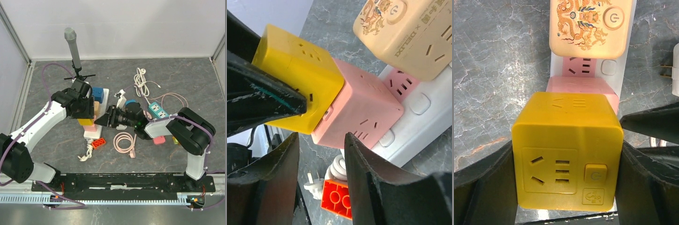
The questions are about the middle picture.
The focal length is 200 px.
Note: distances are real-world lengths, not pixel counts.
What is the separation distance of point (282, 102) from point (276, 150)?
4.1cm

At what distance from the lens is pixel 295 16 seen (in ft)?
1.79

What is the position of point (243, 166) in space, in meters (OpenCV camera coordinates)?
(-0.178, 0.100, 0.361)

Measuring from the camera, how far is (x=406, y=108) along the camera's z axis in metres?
0.18

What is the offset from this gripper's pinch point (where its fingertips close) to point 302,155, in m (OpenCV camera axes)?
(-0.059, 0.065, 0.236)

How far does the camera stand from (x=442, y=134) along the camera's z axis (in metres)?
0.19

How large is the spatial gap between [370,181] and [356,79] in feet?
0.36

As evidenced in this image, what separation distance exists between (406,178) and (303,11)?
0.55m

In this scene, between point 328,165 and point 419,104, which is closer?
point 419,104

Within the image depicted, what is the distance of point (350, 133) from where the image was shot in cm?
14.0

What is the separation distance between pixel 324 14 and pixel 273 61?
33.8 cm

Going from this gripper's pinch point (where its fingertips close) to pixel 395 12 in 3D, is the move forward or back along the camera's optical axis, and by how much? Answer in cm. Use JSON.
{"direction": "back", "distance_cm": 2.6}

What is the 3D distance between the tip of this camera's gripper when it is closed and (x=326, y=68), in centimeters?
4.9

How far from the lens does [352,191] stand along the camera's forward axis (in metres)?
0.10

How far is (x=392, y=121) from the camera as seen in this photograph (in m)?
0.18

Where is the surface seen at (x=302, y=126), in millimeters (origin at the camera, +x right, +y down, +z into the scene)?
(-30, 11, 161)

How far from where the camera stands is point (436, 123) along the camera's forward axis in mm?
163

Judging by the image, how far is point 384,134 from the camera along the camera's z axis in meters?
0.19

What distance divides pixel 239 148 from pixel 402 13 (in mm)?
358

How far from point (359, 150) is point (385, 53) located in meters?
0.07

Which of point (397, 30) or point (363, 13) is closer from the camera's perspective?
point (397, 30)

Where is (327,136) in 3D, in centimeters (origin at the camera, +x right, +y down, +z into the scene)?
(-1.0, 2.0, 16.4)

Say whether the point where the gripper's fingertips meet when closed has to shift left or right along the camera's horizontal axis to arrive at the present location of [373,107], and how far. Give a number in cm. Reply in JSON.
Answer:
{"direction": "right", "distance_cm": 3.9}

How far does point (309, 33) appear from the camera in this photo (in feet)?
1.51

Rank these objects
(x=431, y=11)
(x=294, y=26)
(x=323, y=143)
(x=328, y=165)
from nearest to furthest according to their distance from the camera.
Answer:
(x=431, y=11) < (x=323, y=143) < (x=328, y=165) < (x=294, y=26)

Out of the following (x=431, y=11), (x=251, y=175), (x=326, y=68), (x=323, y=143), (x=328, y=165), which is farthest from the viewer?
(x=328, y=165)

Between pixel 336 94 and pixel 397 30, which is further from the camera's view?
pixel 336 94
